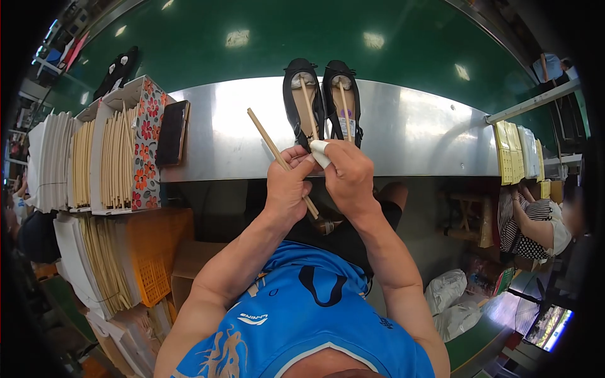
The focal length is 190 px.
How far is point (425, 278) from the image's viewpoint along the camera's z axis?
116.3 centimetres

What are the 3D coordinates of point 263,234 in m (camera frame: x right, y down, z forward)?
(-0.060, 0.079, 0.303)

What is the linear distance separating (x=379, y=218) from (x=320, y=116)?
0.741ft

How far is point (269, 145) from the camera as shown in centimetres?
32.5

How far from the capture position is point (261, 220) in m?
0.31

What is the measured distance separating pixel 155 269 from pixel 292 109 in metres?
0.91

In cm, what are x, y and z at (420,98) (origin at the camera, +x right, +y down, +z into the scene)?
(33.5, -24.4, 42.5)

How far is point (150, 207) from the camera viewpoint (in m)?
0.34

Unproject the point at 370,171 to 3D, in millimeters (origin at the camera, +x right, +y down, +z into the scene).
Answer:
(105, -21, 276)

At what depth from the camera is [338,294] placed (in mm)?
324

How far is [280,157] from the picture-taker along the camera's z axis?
0.34 metres

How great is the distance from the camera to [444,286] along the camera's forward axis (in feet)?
3.16

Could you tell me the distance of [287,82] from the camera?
14.76 inches

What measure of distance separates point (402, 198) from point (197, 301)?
70.1cm

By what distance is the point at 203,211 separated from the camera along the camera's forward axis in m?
1.16
